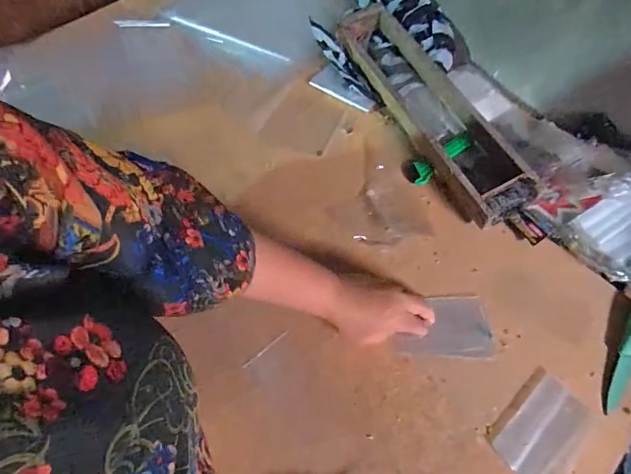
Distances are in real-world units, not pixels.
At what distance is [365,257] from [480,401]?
212 mm

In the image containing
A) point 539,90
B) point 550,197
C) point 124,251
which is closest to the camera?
point 124,251

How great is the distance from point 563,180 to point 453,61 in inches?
11.09

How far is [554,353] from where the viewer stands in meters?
0.472

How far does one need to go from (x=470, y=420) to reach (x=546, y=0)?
551 mm

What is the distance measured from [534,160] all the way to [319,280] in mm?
370

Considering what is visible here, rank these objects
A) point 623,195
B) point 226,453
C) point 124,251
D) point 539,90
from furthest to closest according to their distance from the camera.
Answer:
point 539,90, point 623,195, point 226,453, point 124,251

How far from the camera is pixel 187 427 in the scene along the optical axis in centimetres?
24.5

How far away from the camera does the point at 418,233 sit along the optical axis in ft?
1.784

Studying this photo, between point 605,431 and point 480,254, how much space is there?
0.232 metres

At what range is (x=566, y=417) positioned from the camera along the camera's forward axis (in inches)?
17.19

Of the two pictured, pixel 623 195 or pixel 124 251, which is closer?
pixel 124 251

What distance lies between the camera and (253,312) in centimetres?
47.3

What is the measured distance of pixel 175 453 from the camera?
0.229m

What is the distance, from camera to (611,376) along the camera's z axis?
0.456 metres

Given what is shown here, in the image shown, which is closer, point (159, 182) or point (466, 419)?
point (159, 182)

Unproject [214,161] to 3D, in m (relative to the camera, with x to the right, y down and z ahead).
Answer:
(-0.152, -0.115, 0.606)

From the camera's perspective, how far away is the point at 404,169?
59.3 cm

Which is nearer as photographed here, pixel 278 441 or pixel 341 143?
pixel 278 441

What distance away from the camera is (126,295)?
1.024 feet

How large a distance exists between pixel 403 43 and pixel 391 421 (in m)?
0.580

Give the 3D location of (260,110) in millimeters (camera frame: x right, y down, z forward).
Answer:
(-88, -203, 645)

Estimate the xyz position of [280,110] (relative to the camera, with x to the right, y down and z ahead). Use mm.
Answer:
(-56, -203, 643)
